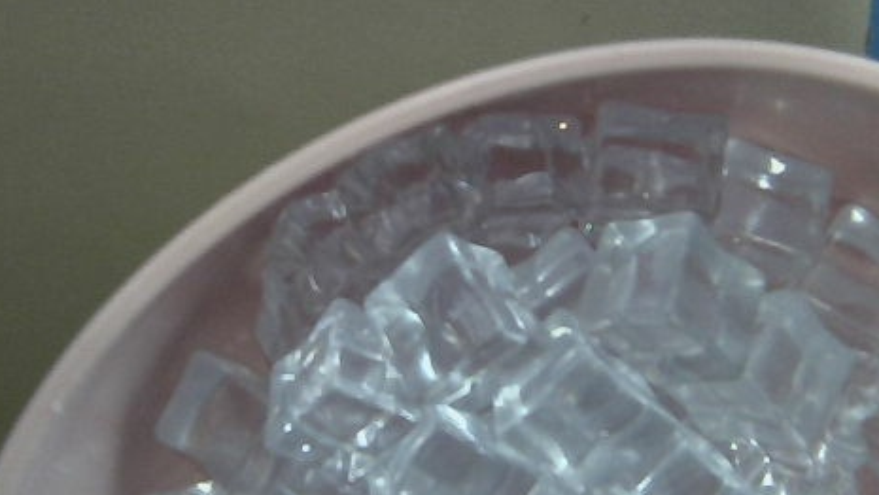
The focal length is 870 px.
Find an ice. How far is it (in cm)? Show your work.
Location: (212, 416)
Edges: (204, 467), (251, 372)
Apparent size = √((251 − 204)² + (467 − 372)²) = 106 px
Actual size ≈ 2.1 cm
Depth = focal length × actual size / apparent size = 870 × 2.1 / 106 = 17.2 cm
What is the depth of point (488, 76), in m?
0.106
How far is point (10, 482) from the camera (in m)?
0.111
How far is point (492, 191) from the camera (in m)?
0.161
